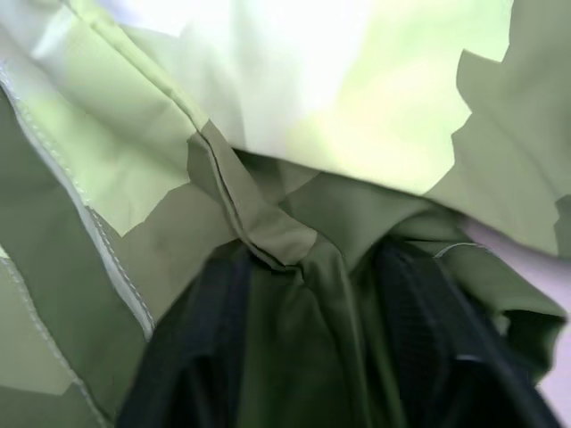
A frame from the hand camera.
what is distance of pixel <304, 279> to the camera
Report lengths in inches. 3.6
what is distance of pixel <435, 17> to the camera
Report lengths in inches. 3.8
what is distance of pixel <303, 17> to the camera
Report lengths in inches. 3.5
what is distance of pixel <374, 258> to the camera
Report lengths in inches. 3.4
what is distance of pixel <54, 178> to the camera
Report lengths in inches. 3.4
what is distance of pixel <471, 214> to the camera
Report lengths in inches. 3.4
